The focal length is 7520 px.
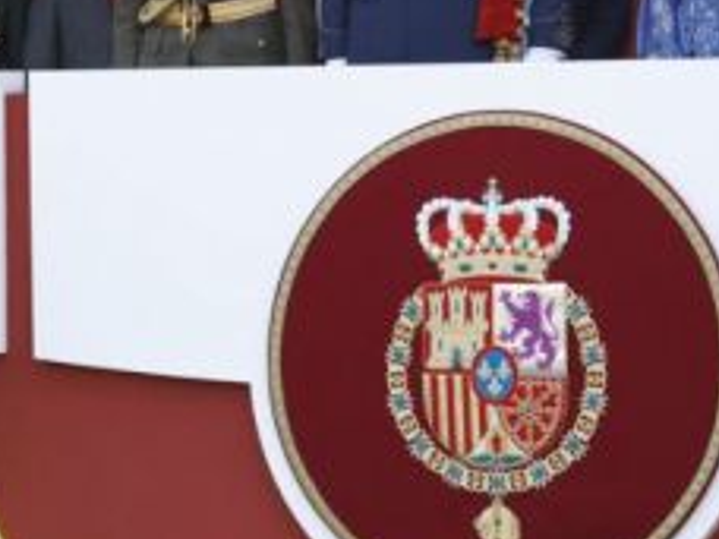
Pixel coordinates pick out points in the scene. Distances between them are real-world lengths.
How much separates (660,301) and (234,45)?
8.12 ft

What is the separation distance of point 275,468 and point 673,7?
127 centimetres

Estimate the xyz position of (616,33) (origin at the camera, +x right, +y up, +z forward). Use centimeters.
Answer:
(63, 58, 1848)

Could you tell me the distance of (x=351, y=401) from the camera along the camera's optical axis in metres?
14.7

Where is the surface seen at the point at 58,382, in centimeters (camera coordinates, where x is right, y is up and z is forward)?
(-61, -23, 1531)

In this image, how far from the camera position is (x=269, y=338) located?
14844mm

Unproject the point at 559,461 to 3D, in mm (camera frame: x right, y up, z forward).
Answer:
(385, -370, 14449)

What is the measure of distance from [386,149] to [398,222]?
15cm

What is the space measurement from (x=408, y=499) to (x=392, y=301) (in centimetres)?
39

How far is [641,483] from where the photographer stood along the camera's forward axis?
1439 cm

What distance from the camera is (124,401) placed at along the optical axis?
1519 cm

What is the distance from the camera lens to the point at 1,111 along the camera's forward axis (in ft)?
50.3

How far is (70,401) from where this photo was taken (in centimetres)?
1528

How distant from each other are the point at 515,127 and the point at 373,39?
4.77ft

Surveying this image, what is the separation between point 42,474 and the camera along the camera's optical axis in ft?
50.3

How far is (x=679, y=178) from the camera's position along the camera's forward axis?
46.9ft

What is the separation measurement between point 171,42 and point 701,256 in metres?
2.63

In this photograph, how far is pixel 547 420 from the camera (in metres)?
14.4
